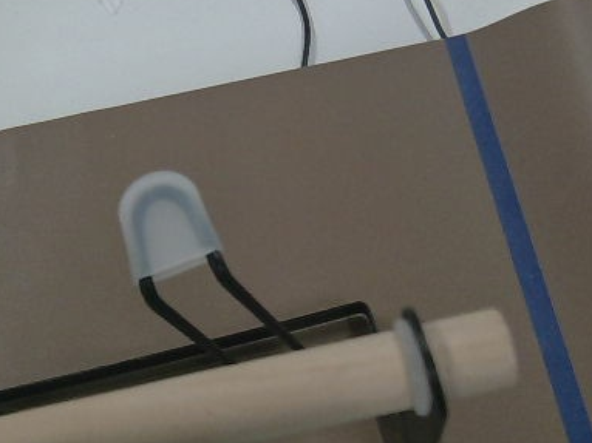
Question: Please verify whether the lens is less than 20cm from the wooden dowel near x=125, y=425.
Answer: yes

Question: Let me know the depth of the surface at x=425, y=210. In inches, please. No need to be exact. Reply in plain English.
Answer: Along the camera's viewing axis, the surface at x=425, y=210 is 13in out.

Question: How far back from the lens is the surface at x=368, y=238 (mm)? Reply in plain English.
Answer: In camera coordinates, the surface at x=368, y=238 has a depth of 331mm.

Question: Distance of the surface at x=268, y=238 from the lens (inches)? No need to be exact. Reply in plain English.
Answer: The surface at x=268, y=238 lies at roughly 13in from the camera.

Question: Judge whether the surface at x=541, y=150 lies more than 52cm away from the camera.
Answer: no

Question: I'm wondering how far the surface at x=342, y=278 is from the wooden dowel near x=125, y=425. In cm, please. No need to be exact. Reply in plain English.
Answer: Measured in 3D, the distance from the wooden dowel near x=125, y=425 to the surface at x=342, y=278 is 21cm.

